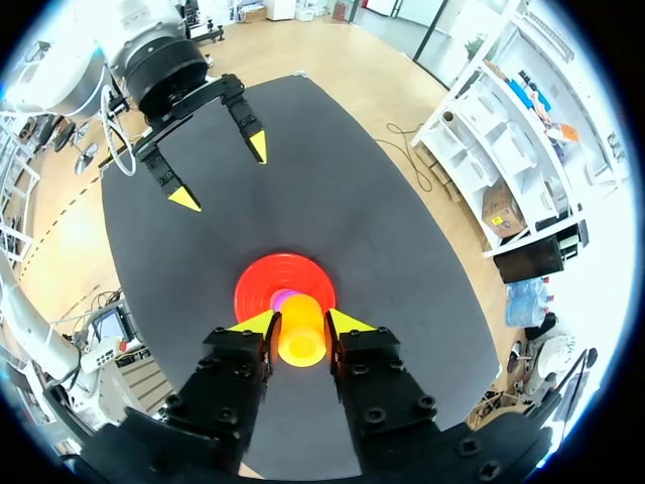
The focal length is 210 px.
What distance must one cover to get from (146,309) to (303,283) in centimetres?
31.4

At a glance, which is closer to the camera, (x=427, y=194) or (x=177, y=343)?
(x=177, y=343)

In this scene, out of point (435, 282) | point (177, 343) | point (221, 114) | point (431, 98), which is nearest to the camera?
point (177, 343)

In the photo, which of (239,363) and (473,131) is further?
(473,131)

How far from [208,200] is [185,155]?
0.455 ft

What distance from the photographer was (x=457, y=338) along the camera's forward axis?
37.2cm

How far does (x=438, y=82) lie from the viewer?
1.95 meters

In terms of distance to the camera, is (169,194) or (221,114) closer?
(169,194)

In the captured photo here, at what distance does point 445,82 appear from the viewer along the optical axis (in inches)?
75.81

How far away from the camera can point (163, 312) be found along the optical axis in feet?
1.02

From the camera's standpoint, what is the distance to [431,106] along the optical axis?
5.470 ft

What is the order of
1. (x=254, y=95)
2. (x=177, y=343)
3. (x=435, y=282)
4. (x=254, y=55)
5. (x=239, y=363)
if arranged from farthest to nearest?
(x=254, y=55)
(x=254, y=95)
(x=435, y=282)
(x=177, y=343)
(x=239, y=363)

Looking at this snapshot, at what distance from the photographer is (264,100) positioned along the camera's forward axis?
1.536ft

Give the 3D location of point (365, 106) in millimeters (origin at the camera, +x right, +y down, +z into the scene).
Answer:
(457, -1066, 1485)

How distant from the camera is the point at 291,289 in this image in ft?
1.09

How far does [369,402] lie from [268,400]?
36.6 cm

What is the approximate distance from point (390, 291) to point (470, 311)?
0.837 ft

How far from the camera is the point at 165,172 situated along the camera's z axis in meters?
0.17

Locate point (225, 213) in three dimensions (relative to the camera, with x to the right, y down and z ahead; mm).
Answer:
(-159, -42, 378)

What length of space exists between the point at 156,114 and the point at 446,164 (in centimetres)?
161.9

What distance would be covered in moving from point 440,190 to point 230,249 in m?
1.53

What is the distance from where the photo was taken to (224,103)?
181mm

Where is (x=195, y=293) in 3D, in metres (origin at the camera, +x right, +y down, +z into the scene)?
(-0.204, 0.104, 0.331)
